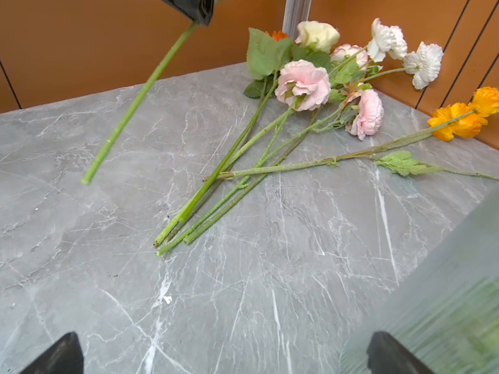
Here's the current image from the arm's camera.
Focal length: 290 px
For alignment with the pink bloom located at (302,91), the direction of travel is right.
The image puts the pink bloom located at (302,91) at a depth of 42 cm.
